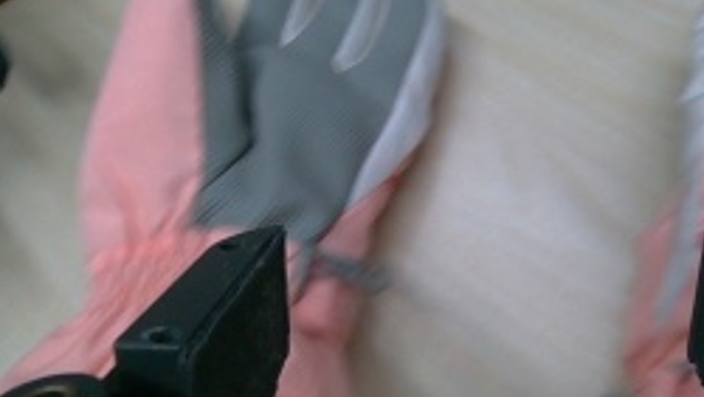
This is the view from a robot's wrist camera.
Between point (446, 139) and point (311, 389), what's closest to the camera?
Point (311, 389)
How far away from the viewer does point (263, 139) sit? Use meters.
Approx. 0.195m
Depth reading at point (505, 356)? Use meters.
Approx. 0.176m
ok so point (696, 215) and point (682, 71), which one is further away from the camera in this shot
Point (682, 71)
